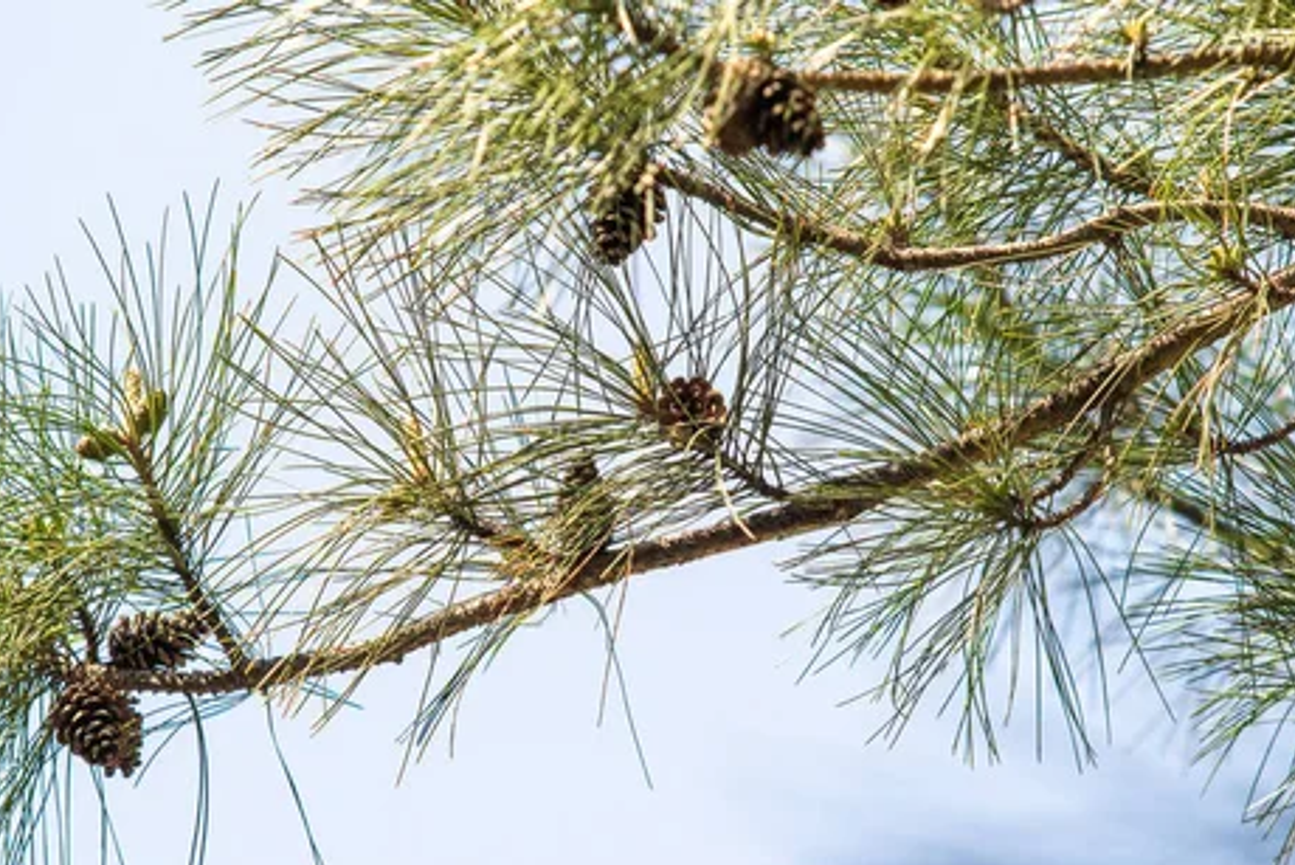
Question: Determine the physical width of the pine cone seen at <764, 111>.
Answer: Approx. 0.1 feet

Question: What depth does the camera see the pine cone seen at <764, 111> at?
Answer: Approx. 4.6 feet

